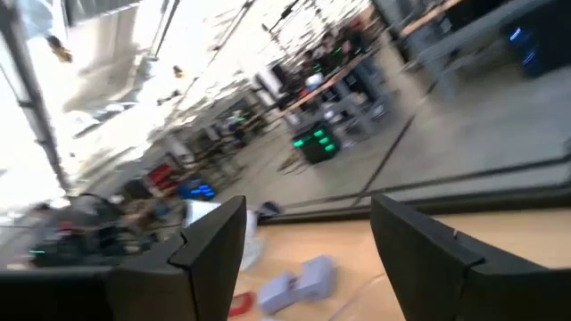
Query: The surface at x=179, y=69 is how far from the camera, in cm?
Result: 480.6
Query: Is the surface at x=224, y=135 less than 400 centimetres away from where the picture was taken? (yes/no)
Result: no
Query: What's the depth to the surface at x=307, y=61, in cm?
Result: 367.9
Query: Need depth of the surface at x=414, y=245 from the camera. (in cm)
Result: 7.7
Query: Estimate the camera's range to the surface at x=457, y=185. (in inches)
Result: 70.4
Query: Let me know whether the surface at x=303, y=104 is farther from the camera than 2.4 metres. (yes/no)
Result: yes
